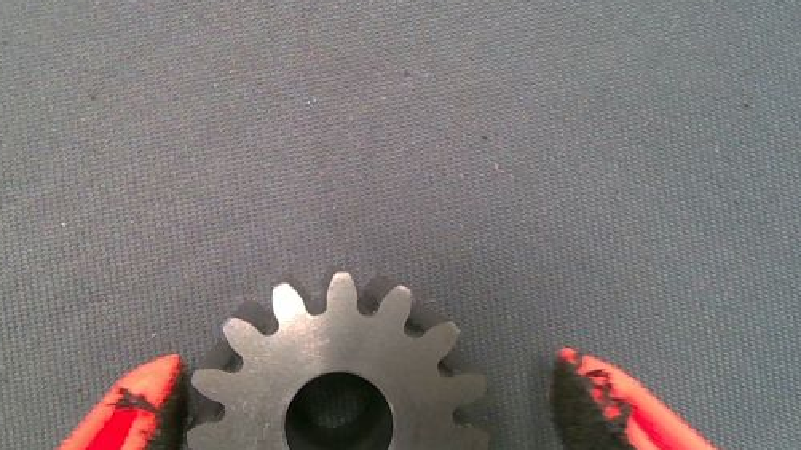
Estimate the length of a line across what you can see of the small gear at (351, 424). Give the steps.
Physical size ~ 3.7 cm
Edges: (211, 421), (478, 428)
Apparent size = sqrt((478 - 211)**2 + (428 - 421)**2) = 267 px
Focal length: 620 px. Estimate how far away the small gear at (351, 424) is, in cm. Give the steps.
Distance from the camera = focal length * physical size / apparent size = 620 * 3.7 / 267 = 8.6 cm
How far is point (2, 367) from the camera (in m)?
0.105
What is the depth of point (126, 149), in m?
0.107
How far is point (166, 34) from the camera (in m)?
0.107
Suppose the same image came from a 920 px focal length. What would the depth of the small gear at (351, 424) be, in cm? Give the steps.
Distance from the camera = focal length * physical size / apparent size = 920 * 3.7 / 267 = 12.7 cm
